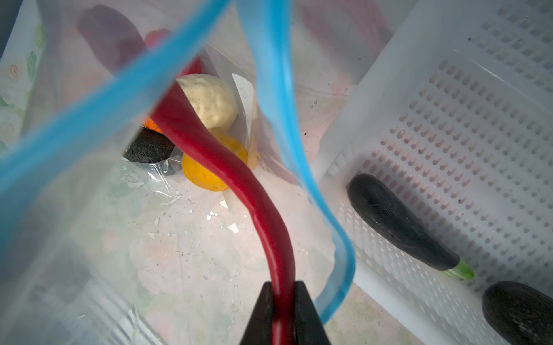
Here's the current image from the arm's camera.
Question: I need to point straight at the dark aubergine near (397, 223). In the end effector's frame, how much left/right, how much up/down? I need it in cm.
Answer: 12.2 right and 4.0 down

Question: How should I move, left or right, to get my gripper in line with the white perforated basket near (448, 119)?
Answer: right

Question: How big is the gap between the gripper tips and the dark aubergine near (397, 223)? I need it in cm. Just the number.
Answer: 16.2

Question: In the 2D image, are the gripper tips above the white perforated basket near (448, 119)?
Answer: no

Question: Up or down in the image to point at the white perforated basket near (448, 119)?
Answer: up

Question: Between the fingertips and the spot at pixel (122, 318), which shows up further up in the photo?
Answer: the fingertips

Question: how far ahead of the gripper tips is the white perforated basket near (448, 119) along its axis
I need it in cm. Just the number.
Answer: 16.1

